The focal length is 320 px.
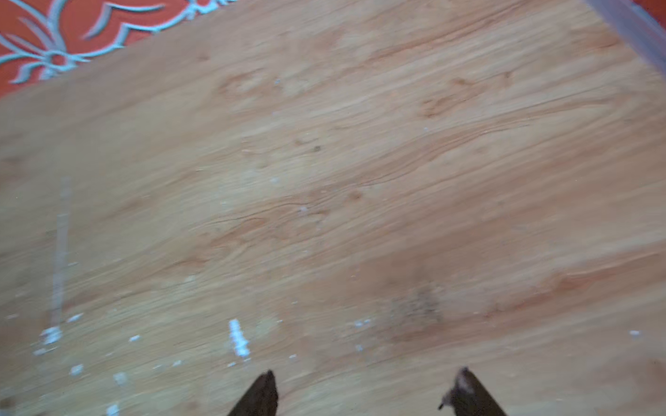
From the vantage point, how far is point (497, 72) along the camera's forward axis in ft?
0.892

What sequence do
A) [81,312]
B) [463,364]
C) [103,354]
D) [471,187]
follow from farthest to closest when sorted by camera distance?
[81,312]
[103,354]
[471,187]
[463,364]

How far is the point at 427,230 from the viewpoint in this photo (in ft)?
0.758

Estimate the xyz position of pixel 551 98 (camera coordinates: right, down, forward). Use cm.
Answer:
(18.3, -8.6, 24.5)

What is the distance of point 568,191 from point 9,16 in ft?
2.207

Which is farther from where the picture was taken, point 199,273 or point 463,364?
point 199,273

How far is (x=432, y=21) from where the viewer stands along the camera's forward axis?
32.2 centimetres

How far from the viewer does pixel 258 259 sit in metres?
0.265

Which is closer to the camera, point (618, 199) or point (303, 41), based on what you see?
point (618, 199)

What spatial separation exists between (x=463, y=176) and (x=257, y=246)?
176 millimetres

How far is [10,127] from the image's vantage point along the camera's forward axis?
0.461 meters

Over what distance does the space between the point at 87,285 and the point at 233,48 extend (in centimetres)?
28.1

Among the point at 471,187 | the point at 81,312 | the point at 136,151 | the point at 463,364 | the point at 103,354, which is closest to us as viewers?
the point at 463,364

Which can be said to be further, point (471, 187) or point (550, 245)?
point (471, 187)

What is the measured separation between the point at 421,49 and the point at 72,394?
40.6 cm

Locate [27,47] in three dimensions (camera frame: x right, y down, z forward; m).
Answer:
(-0.423, -0.210, 0.489)

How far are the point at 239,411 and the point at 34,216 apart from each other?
41.1cm

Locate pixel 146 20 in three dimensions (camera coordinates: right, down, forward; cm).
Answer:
(-26.3, -25.1, 48.3)

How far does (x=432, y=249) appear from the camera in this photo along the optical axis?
0.735 feet

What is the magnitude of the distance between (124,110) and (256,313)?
0.310 meters

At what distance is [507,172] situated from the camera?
0.230 meters

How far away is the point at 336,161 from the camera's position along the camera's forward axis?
283 mm

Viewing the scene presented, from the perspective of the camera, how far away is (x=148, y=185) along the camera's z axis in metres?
0.339
